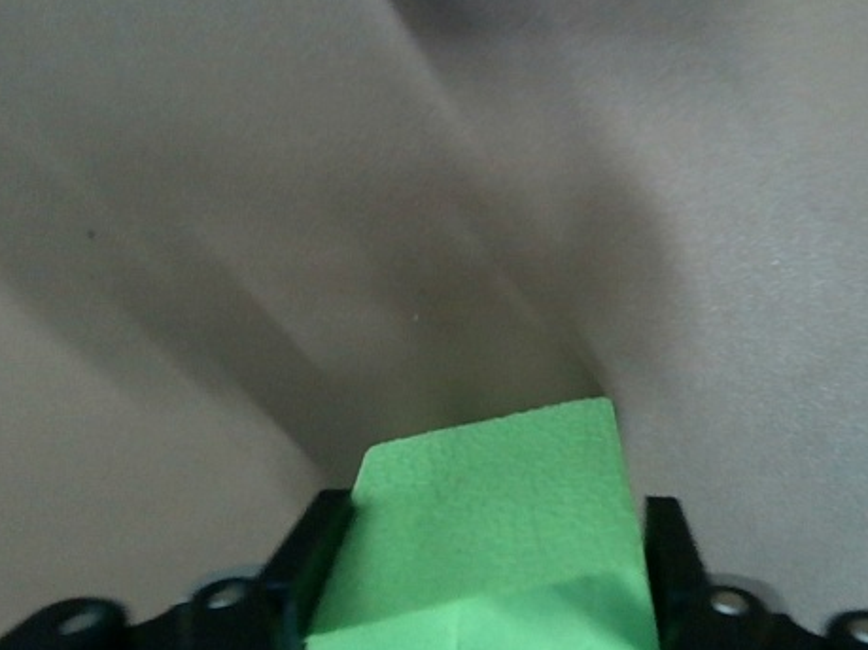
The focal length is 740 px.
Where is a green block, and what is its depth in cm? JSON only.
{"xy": [486, 594], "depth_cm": 12.2}
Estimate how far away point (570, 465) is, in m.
0.150
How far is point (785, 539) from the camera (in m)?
0.189
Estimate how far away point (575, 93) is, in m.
0.150
